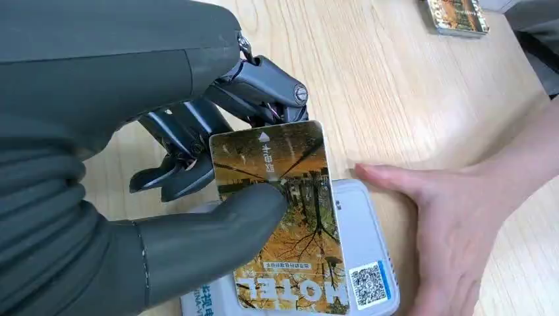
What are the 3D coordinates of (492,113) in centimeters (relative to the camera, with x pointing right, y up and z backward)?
(24.6, 5.4, -32.9)

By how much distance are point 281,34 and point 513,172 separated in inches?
8.60

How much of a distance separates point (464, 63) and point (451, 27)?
0.149 feet

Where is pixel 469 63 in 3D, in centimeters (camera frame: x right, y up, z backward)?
(23.0, 11.9, -34.6)

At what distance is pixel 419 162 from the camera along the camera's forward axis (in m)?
0.249

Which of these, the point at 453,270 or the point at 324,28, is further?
the point at 324,28

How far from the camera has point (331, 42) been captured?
0.257m

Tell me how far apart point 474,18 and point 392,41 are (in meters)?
0.146

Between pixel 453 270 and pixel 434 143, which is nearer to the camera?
pixel 453 270

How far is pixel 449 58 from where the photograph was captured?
13.10 inches

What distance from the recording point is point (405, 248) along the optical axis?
0.211 meters

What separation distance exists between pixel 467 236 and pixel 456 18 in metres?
0.279

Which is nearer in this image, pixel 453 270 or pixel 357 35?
pixel 453 270

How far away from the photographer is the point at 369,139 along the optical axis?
23.5cm

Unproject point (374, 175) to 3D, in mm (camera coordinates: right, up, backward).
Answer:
(68, -12, -211)

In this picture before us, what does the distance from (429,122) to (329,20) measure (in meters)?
0.138

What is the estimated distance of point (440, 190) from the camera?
0.668ft

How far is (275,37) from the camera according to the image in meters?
0.230

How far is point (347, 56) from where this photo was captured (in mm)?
260

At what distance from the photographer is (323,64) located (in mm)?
243

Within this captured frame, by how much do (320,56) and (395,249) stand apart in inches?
6.60
